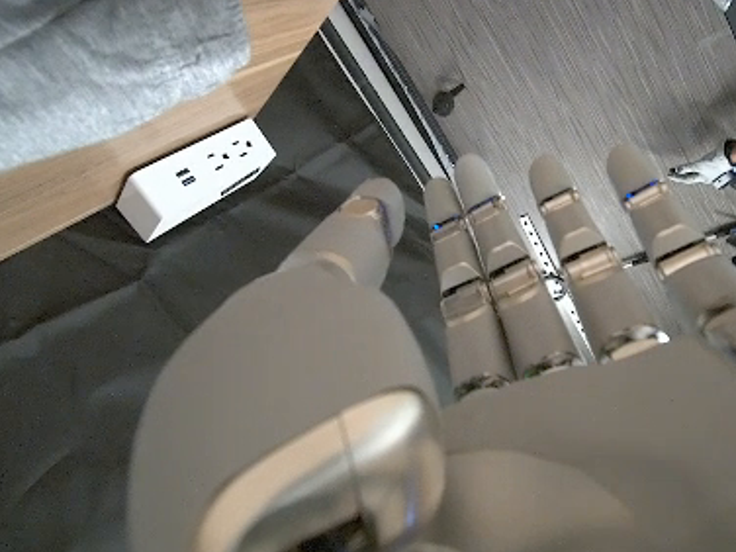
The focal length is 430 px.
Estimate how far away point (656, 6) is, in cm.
130.8
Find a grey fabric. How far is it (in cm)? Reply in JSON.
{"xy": [20, 22], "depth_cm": 12.1}
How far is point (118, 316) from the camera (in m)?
0.386
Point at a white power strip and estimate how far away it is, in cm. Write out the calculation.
Position in the image: (177, 186)
Opposite edges: (125, 216), (263, 135)
Apparent span = sqrt((263 - 125)**2 + (216 - 135)**2) = 160 px
True span ~ 14.6 cm
Depth = focal length * true span / apparent span = 430 * 14.6 / 160 = 39.2 cm
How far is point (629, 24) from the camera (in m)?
1.354
